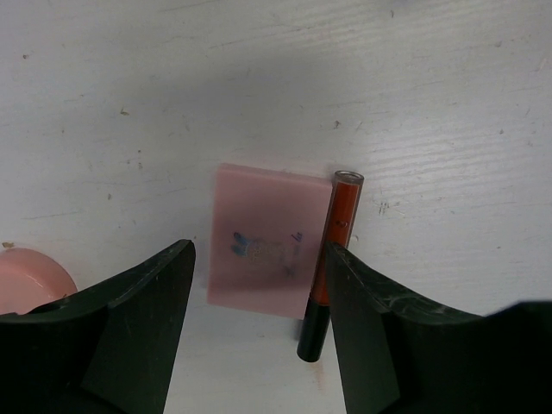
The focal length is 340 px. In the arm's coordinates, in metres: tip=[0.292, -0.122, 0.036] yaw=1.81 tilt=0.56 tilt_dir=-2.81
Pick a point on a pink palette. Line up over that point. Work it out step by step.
Pink palette: at (269, 217)
Going straight down, the gripper lands at: (259, 238)
Error right in the image ≈ 0.005 m
Error up in the image ≈ 0.010 m
Image right, in the arm's axes = (cos(yaw), sin(yaw)) = (cos(1.81), sin(1.81)) = (-0.237, 0.972)
Image up, in the arm's axes = (-sin(yaw), cos(yaw)) = (-0.972, -0.237)
Move = error right * image right + error up * image up = 0.005 * (-0.237, 0.972) + 0.010 * (-0.972, -0.237) = (-0.011, 0.002) m
New position = tip + move = (0.292, -0.122) + (-0.011, 0.002) = (0.281, -0.120) m
Length of the move = sqrt((-0.011)^2 + 0.002^2) = 0.011 m
Lined up to begin with (within 0.02 m)? 0.011 < 0.02, so yes
